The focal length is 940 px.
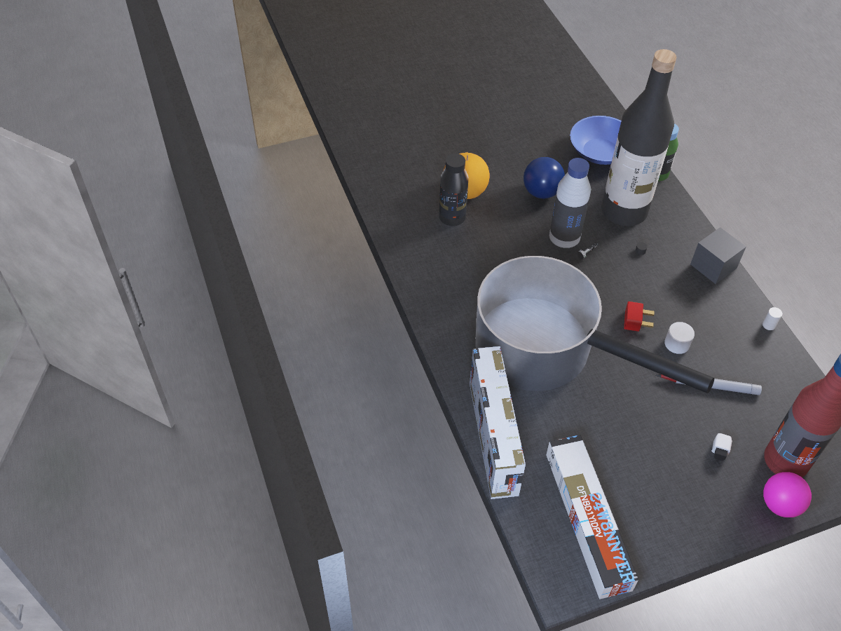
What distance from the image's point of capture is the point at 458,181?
1428 mm

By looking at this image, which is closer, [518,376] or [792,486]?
[792,486]

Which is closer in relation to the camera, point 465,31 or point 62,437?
point 465,31

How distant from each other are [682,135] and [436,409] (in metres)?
1.141

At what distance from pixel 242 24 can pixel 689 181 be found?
1.230m

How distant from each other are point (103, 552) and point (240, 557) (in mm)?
273

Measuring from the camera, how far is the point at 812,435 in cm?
114.9

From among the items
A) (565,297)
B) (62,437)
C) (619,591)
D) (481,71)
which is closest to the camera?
(619,591)

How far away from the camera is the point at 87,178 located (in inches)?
98.87

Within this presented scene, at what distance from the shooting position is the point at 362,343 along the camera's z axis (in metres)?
2.195

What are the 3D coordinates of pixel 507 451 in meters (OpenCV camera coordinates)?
(0.107, 0.167, 1.158)

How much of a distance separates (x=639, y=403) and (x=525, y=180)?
0.420 meters

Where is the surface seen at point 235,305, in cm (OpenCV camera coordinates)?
(-17.1, -0.9, 87.2)

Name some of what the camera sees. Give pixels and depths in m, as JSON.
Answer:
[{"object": "charger", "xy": [636, 317], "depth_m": 1.364}, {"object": "pot", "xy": [554, 322], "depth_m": 1.383}]

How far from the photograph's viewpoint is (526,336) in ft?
4.481

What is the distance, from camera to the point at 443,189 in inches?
56.95

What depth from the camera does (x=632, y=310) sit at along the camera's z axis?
1.372 meters

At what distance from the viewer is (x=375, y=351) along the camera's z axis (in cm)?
218.2
